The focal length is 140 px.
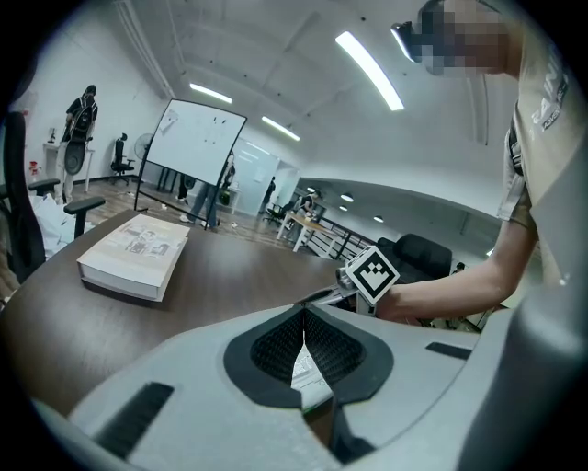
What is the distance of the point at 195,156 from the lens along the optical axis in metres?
1.311

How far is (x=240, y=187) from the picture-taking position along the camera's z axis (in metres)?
4.390

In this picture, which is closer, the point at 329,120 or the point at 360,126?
the point at 360,126

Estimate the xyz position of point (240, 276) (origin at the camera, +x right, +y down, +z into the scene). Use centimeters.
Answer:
(-15.4, 10.7, 34.3)

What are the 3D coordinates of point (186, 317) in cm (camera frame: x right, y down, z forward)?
(-18.1, 13.2, 16.8)

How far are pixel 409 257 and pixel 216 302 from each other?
36.08 inches

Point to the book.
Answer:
[138,254]

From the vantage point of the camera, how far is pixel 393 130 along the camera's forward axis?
7.671 ft

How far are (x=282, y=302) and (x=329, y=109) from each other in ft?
14.321

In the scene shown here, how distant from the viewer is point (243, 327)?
66mm

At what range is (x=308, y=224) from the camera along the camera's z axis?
2.783m

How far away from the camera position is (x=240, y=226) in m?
3.193

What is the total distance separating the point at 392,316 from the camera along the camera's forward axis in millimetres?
201

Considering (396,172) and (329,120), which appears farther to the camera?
(329,120)

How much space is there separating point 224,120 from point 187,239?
1710 mm

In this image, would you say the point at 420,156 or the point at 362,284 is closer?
the point at 362,284

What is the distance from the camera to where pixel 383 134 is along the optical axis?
8.467 feet

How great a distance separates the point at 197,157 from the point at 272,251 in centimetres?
165.4
